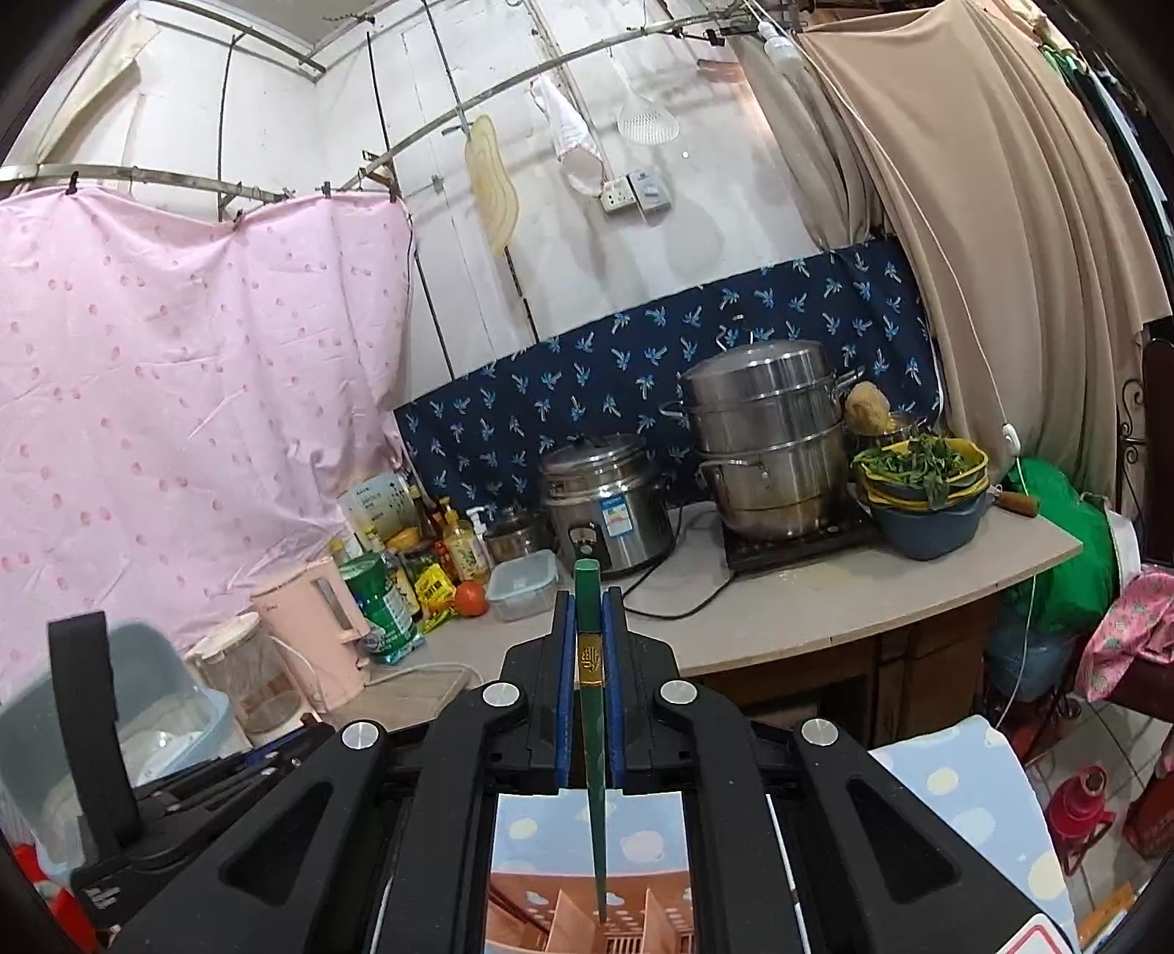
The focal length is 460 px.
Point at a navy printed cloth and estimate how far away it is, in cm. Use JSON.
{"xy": [478, 435], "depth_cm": 121.7}
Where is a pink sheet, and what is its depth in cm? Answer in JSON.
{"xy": [230, 352], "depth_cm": 72.0}
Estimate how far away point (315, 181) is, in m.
1.01
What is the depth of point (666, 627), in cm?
69.1
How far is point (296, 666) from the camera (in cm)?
60.8
